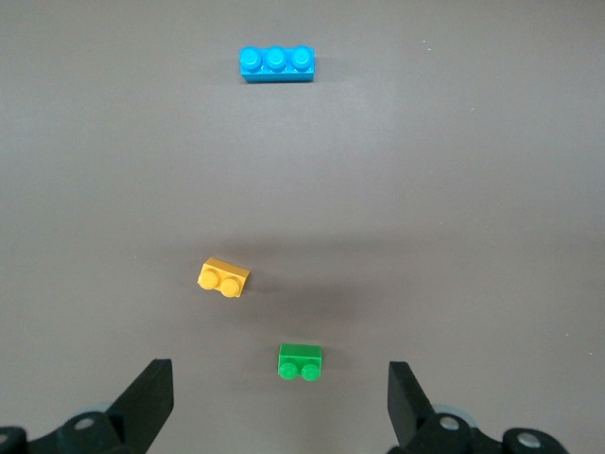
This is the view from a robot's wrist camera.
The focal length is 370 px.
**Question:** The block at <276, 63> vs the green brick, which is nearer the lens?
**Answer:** block

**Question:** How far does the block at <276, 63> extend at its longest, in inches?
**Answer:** 3.6

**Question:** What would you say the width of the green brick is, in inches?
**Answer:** 2.4

